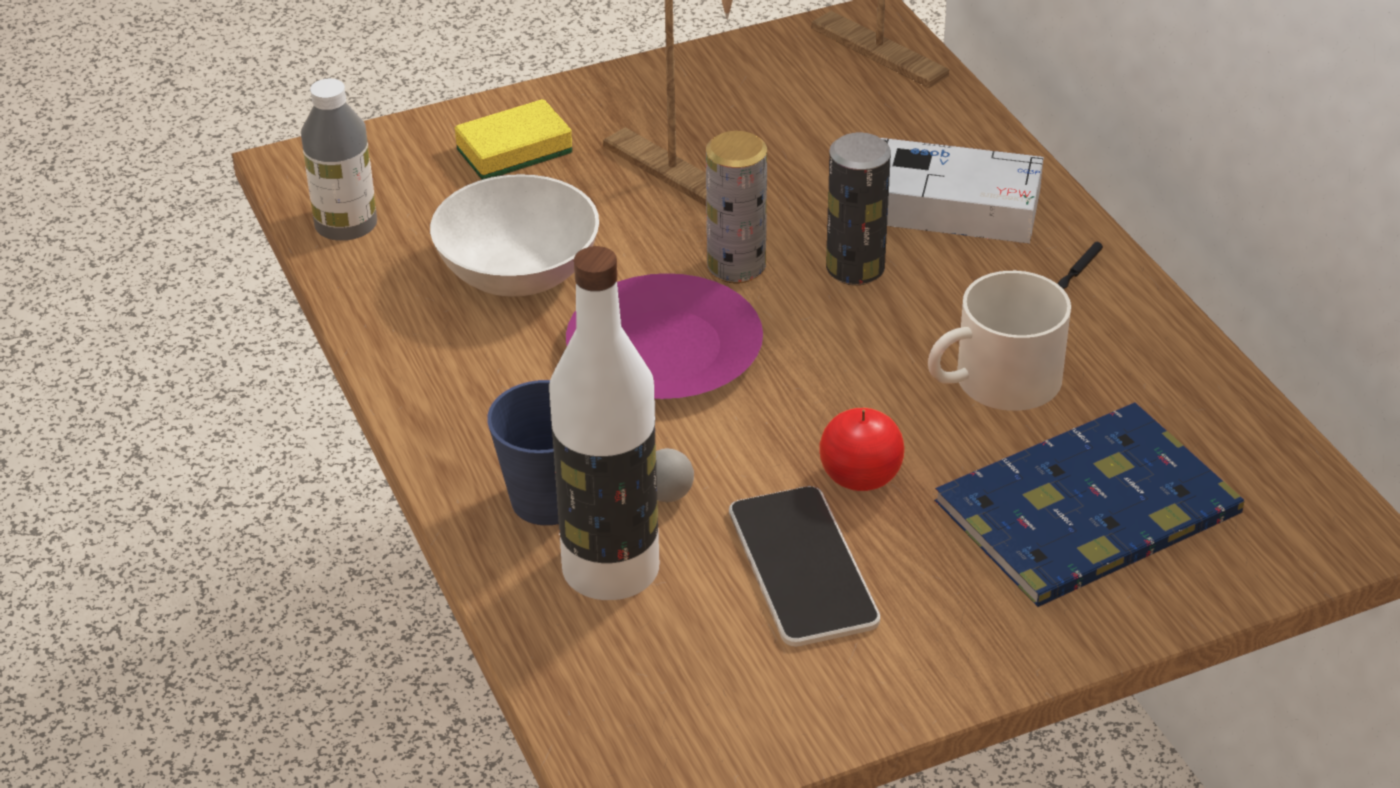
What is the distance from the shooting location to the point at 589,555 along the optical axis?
1758 mm

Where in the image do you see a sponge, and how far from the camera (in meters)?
(513, 139), 2.208 meters

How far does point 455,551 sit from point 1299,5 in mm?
821

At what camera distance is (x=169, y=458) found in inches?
112.78

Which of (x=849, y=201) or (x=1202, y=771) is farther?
(x=1202, y=771)

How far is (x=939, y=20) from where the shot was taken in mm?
3609

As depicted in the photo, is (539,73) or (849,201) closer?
(849,201)

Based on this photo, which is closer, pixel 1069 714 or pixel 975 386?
pixel 1069 714

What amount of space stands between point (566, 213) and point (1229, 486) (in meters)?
0.647

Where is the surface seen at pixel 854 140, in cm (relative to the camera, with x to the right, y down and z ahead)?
(13.4, -22.0, 201.5)

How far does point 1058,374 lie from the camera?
6.386 ft

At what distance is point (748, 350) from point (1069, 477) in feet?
0.991

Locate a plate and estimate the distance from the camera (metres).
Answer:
(687, 331), 2.025 metres

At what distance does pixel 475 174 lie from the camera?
7.260 feet

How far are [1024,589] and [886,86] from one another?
0.704 metres

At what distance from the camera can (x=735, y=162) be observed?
6.542 ft

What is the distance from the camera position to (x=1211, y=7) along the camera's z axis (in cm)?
203.4

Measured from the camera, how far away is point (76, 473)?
2.846 meters

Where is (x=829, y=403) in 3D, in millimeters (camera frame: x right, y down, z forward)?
(109, 8, 1957)
